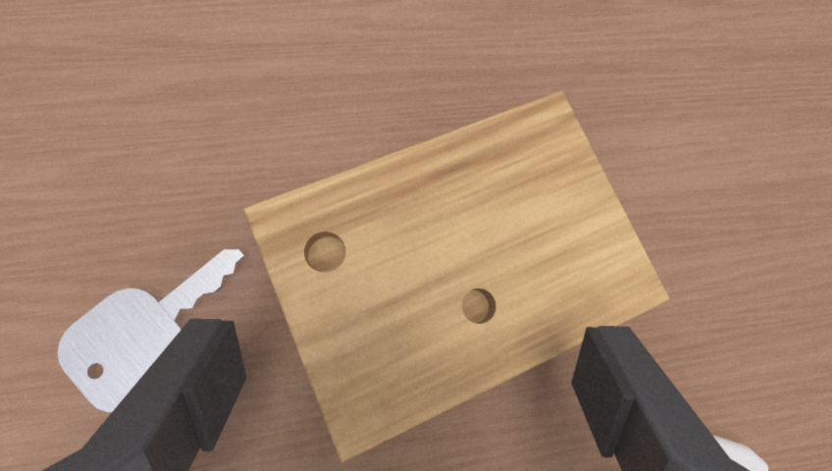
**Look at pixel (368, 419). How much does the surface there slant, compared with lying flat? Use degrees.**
0 degrees

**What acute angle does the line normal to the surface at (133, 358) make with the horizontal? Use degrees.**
90 degrees

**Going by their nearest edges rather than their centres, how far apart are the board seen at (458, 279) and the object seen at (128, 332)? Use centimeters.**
0.6 centimeters

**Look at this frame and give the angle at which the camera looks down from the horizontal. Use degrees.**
78 degrees

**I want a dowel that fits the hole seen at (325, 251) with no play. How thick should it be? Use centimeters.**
1.1 centimeters

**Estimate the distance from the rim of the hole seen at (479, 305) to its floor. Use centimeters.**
0.8 centimeters

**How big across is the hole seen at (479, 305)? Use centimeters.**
1.0 centimeters

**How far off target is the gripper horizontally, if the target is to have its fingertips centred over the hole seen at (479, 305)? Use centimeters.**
2.4 centimeters

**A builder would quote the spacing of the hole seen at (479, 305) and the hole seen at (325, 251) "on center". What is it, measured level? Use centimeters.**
4.5 centimeters

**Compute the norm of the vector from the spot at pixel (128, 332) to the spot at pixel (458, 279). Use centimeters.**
9.0 centimeters

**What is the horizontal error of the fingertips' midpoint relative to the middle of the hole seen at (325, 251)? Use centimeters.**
3.3 centimeters

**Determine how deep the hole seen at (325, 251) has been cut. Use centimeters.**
0.8 centimeters

